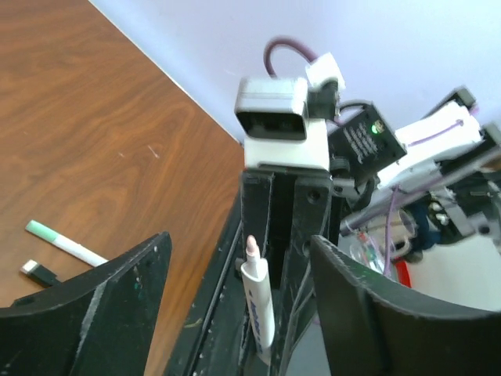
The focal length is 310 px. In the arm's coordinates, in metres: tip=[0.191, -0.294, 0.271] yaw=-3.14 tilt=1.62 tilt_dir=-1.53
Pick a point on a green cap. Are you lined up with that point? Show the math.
Green cap: pixel (35, 227)
Spot straight below the gripper: (63, 365)
Offset right in the picture ≈ -0.082 m
Offset up in the picture ≈ 0.116 m
Picture right, in the arm's axes = (cos(yaw), sin(yaw)) = (cos(-3.14), sin(-3.14)) = (-1.000, -0.002)
Picture up, in the arm's axes = (-sin(yaw), cos(yaw)) = (0.002, -1.000)
Move = offset right · picture right + offset up · picture up = -0.082 · (-1.000, -0.002) + 0.116 · (0.002, -1.000) = (0.082, -0.116) m
New position = tip + move = (0.191, -0.294) + (0.082, -0.116) = (0.273, -0.410) m
Distance to move = √(0.082² + (-0.116)²) = 0.142 m
Lined up (within 0.02 m)? 0.142 ≥ 0.02, so no
